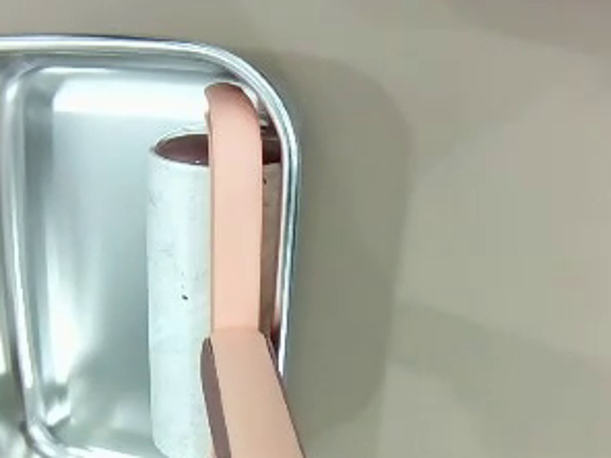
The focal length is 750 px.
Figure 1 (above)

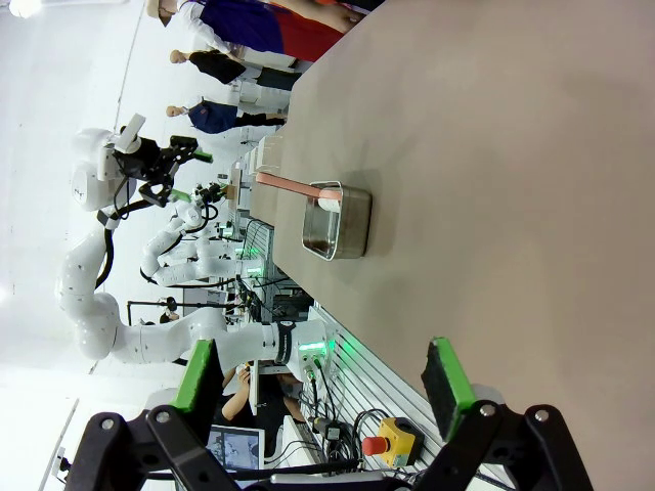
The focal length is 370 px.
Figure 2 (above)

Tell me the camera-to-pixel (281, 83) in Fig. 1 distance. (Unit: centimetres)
23.9 cm.
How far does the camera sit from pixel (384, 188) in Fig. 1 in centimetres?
24.2 cm.
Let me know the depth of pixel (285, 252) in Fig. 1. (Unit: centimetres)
20.1 cm.
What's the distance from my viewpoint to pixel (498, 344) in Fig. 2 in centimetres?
31.8 cm.
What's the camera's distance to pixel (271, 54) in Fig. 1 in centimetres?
23.7 cm.
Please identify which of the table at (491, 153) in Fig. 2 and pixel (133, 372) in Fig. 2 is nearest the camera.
The table at (491, 153) in Fig. 2.
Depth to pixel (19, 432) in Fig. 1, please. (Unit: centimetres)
28.5 cm.
